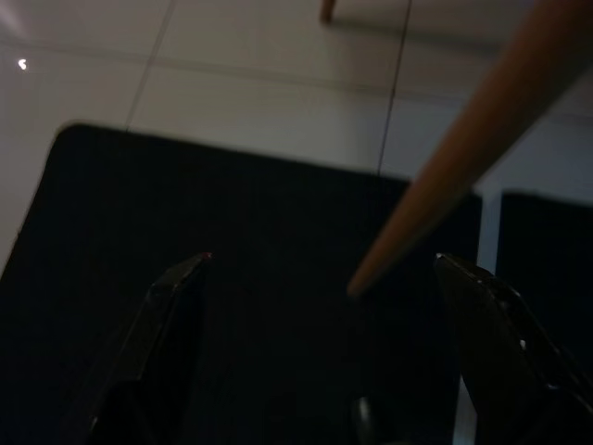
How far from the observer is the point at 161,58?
70.2cm

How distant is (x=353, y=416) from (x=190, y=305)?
1.425 feet

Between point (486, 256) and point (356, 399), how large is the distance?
25.3cm

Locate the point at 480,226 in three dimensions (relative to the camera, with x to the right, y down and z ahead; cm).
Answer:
(25.0, 0.5, 50.3)

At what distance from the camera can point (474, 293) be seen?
0.085 meters

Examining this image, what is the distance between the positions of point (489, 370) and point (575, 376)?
0.017m

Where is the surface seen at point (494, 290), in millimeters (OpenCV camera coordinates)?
(43, 15, 79)

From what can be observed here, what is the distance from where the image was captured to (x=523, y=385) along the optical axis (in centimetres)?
6.7

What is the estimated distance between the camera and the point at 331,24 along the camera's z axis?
0.657 m

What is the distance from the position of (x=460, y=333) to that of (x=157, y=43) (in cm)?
79.1

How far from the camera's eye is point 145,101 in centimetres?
67.7

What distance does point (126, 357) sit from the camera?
66 mm

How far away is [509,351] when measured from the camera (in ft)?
0.234

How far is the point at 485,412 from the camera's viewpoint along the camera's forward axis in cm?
8.0

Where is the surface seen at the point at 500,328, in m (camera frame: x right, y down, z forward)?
(0.041, 0.021, 0.074)

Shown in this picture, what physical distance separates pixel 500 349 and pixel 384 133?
552 millimetres

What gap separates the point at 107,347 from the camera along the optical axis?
70mm
